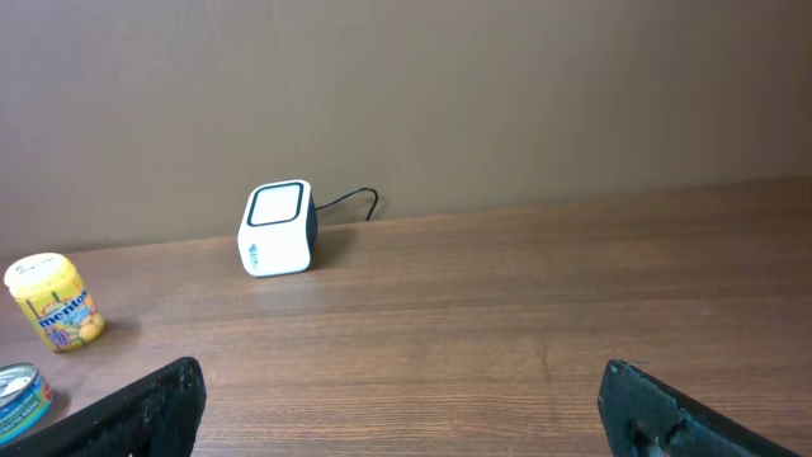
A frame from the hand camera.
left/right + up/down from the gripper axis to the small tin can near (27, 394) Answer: Left: 32.4 centimeters; down: 20.5 centimeters.
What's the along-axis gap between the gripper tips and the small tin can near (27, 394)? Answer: 18.6 centimeters.
